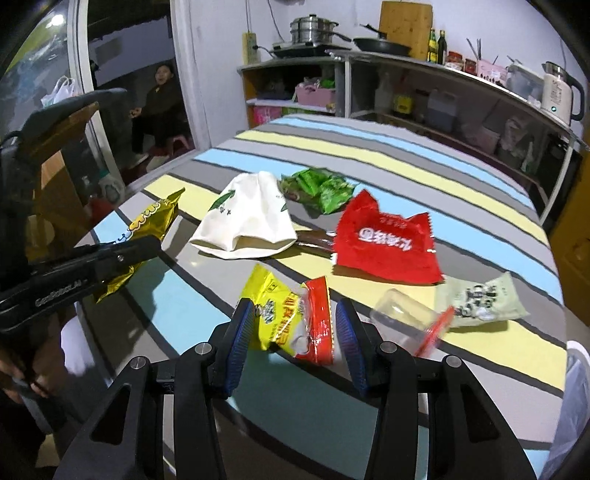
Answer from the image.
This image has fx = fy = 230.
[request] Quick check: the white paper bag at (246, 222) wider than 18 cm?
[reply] no
